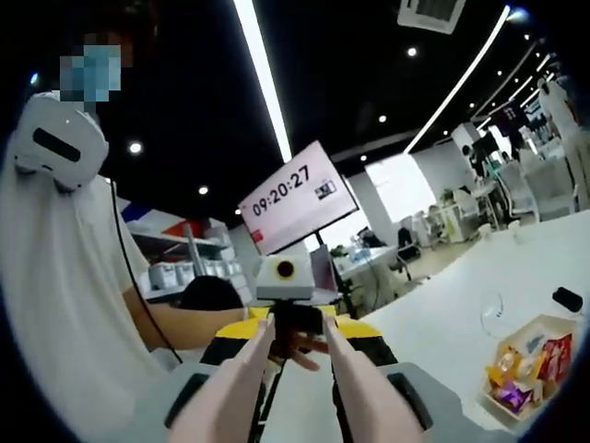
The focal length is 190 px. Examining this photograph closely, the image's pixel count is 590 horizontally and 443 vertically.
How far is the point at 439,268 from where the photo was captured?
2420 mm

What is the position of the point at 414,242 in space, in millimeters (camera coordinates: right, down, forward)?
(1459, 175, 2156)

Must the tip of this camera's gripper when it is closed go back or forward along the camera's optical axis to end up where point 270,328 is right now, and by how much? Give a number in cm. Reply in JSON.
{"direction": "back", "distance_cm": 2.3}

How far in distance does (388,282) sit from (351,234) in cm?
281.6

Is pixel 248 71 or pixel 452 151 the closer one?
pixel 248 71

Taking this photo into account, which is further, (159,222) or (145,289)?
(159,222)

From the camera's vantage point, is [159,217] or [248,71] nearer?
[248,71]

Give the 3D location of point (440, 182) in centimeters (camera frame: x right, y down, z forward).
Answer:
(410.9, -134.0, 447.9)

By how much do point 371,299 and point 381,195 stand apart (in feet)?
11.135

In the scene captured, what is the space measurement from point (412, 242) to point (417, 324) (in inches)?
80.19

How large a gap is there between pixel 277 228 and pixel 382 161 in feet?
17.104

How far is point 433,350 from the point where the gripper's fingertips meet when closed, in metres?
0.415

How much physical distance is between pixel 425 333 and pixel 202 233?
363.3cm

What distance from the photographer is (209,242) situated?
2.659 m

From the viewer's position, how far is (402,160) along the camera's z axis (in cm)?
490.5

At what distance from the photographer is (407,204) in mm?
4669

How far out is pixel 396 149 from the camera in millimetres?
4752

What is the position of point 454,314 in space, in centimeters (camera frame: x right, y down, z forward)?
(43.5, 23.9, 37.4)

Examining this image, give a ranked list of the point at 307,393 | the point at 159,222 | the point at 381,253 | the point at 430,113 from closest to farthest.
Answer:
the point at 307,393, the point at 381,253, the point at 159,222, the point at 430,113

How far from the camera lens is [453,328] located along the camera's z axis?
1.082ft

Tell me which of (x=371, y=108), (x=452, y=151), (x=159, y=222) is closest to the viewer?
(x=159, y=222)

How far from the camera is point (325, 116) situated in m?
2.813

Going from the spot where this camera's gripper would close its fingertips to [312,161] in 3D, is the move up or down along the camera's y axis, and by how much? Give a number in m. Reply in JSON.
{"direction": "up", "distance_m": 0.349}

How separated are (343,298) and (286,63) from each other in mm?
2362

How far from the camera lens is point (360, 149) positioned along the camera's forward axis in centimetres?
404.0

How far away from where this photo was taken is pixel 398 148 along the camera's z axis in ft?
15.537

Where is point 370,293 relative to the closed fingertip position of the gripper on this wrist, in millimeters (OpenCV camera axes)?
(904, 772, 2166)
